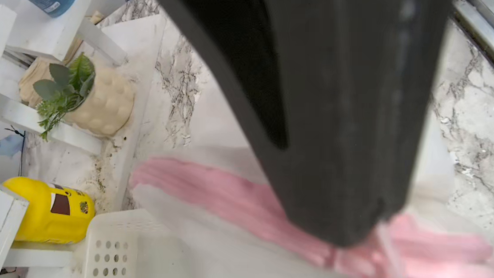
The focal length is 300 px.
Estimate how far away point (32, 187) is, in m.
0.370
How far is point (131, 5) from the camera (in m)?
0.608
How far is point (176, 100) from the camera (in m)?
0.470
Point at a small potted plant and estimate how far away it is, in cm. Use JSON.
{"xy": [88, 97], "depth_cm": 41.7}
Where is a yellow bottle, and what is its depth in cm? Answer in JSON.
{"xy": [61, 210], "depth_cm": 39.4}
